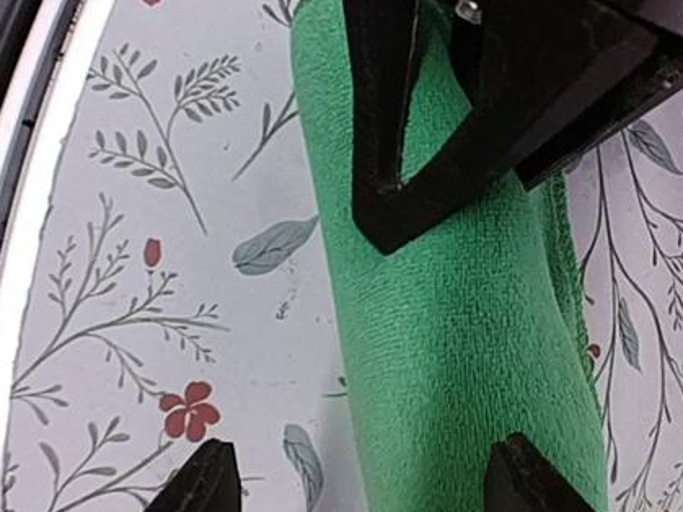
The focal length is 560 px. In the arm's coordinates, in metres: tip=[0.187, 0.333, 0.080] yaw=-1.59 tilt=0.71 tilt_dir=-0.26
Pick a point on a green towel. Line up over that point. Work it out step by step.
Green towel: pixel (460, 325)
Spot straight below the gripper: (319, 407)
Gap right in the picture ≈ 0.023 m
Gap up in the picture ≈ 0.024 m
Picture right, in the arm's axes = (cos(yaw), sin(yaw)) = (cos(-1.59), sin(-1.59)) = (-0.019, -1.000)
Picture up, in the arm's axes = (-sin(yaw), cos(yaw)) = (1.000, -0.019)
Move = gap right × picture right + gap up × picture up = 0.023 × (-0.019, -1.000) + 0.024 × (1.000, -0.019) = (0.024, -0.023) m
Goal = tip + move = (0.187, 0.333) + (0.024, -0.023) = (0.211, 0.310) m
Length of the move = √(0.024² + (-0.023)²) = 0.033 m
Lined up already (within 0.02 m)? 0.033 ≥ 0.02, so no
